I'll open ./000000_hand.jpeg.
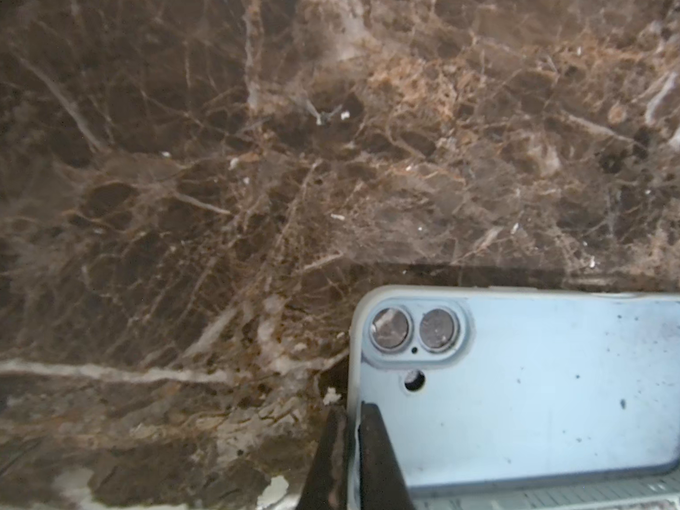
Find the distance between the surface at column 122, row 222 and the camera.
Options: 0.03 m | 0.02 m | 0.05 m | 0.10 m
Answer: 0.10 m
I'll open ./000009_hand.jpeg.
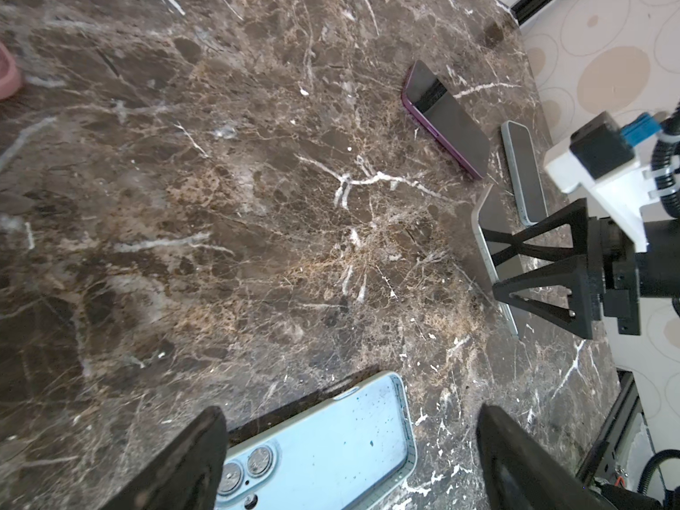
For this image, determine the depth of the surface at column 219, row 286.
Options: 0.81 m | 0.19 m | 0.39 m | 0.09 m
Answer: 0.19 m
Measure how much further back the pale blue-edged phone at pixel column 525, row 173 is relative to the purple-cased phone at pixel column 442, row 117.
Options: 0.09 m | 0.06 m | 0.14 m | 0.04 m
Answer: 0.09 m
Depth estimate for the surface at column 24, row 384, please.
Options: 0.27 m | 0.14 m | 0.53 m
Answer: 0.14 m
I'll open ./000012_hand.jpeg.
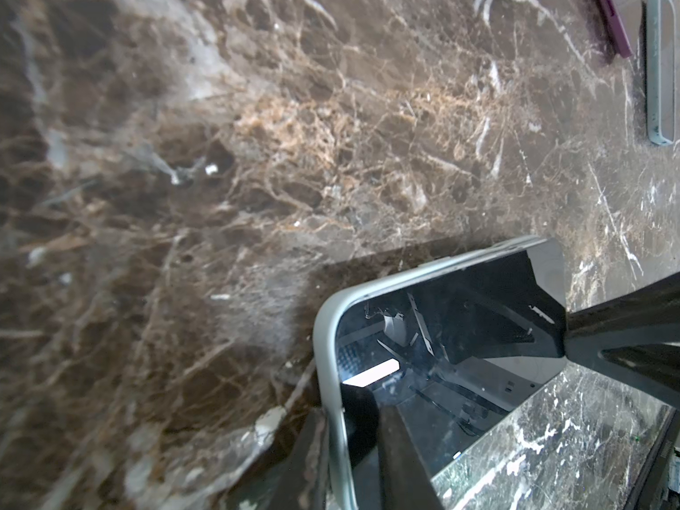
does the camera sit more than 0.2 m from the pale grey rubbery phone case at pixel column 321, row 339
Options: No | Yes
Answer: No
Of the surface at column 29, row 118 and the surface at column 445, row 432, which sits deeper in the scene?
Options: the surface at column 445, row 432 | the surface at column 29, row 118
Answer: the surface at column 445, row 432
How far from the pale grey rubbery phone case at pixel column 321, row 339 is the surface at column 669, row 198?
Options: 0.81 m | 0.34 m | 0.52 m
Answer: 0.52 m
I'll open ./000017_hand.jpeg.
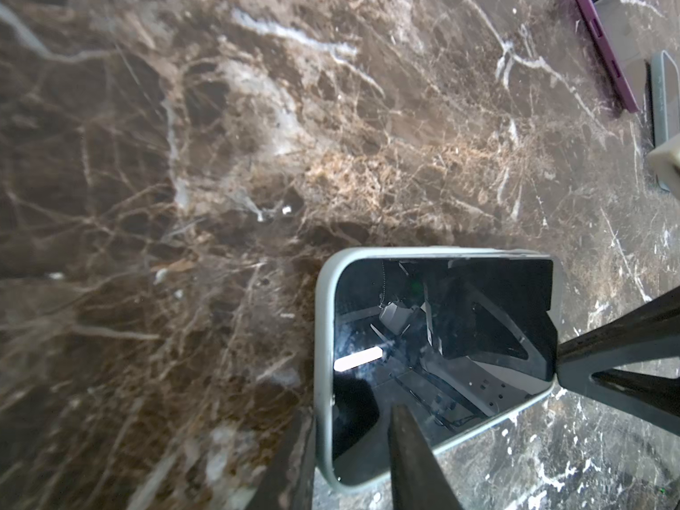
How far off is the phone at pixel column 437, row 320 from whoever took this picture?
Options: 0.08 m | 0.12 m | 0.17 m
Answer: 0.12 m
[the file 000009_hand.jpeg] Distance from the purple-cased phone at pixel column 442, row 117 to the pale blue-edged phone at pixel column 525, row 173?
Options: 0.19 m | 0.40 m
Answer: 0.19 m
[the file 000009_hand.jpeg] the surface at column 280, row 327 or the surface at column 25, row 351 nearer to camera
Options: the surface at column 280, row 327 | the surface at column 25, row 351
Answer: the surface at column 25, row 351
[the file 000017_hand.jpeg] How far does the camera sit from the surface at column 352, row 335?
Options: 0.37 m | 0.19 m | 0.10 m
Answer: 0.10 m
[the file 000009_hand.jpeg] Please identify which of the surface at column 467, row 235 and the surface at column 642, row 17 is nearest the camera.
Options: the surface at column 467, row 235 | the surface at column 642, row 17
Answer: the surface at column 467, row 235
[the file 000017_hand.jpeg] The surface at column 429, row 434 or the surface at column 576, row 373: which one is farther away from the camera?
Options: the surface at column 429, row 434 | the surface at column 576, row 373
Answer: the surface at column 576, row 373
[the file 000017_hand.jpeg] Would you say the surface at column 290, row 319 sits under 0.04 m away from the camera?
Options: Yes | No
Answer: No
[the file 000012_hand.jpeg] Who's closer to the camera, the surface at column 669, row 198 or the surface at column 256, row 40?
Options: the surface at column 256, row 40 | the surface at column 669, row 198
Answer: the surface at column 256, row 40
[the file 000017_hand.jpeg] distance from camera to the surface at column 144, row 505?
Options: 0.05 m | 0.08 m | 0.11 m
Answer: 0.08 m
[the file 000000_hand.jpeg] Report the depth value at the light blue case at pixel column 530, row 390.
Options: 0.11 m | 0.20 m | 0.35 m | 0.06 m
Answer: 0.11 m
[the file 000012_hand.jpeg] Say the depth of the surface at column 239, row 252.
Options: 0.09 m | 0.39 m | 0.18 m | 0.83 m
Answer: 0.09 m
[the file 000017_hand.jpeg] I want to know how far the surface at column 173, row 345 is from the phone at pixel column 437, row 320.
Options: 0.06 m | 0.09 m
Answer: 0.09 m
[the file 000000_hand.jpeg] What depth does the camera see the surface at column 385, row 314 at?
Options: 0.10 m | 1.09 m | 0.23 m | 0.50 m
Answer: 0.10 m
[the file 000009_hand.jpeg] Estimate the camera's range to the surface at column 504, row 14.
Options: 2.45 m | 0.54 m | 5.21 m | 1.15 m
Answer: 0.54 m
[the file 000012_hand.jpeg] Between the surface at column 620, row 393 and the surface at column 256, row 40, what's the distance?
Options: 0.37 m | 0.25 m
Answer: 0.37 m
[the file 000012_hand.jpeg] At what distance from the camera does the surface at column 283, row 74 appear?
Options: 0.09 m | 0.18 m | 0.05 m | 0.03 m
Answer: 0.09 m
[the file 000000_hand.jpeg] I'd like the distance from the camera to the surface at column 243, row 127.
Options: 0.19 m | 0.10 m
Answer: 0.10 m
